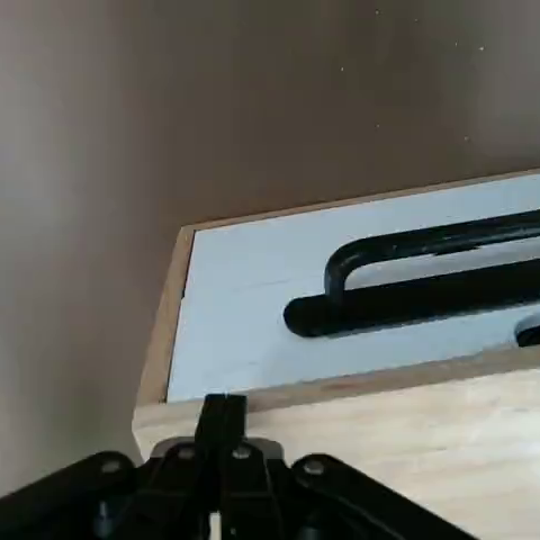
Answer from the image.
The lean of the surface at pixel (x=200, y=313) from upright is 1°.
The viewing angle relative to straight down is 27°.
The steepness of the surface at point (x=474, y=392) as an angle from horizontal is 2°.
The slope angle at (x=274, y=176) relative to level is 0°.
